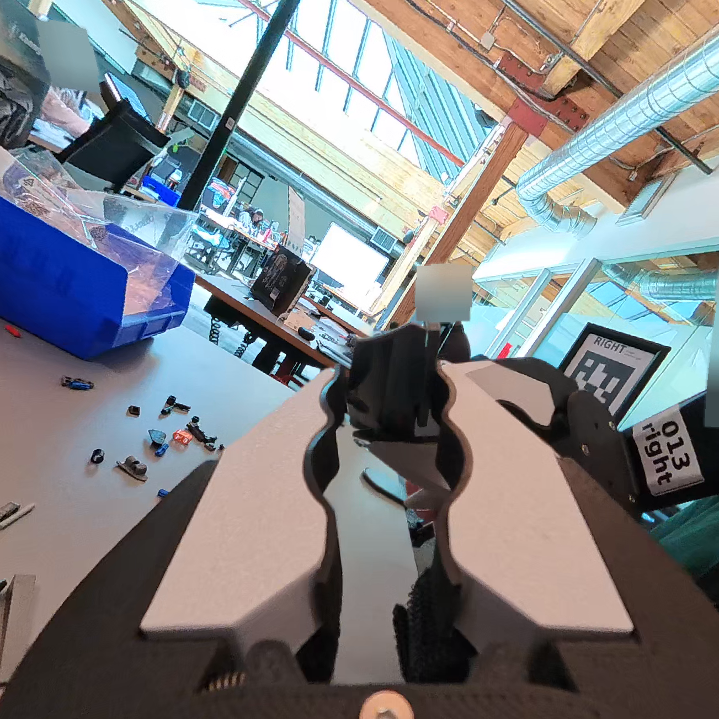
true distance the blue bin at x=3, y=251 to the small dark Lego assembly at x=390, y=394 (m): 0.450
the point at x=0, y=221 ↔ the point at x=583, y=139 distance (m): 3.627
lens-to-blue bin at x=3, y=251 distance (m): 0.430
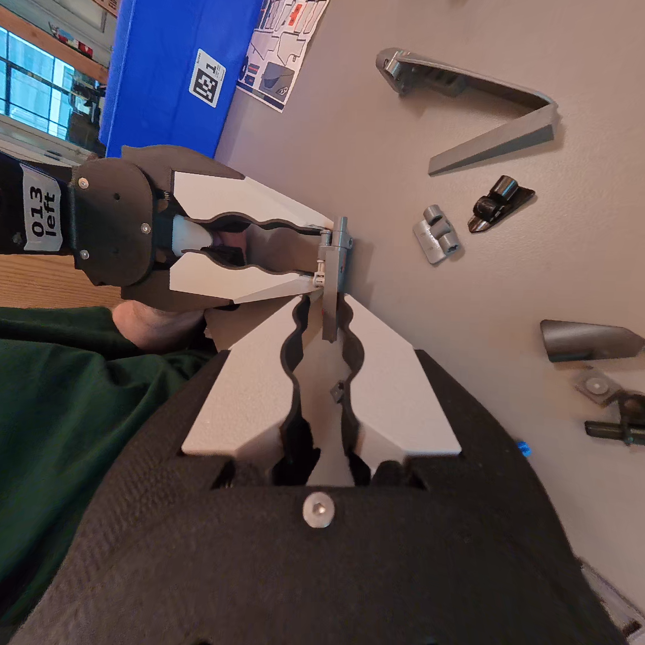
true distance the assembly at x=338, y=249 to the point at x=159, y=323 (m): 0.229
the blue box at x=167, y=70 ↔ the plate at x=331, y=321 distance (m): 0.330
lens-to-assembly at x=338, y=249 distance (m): 0.147
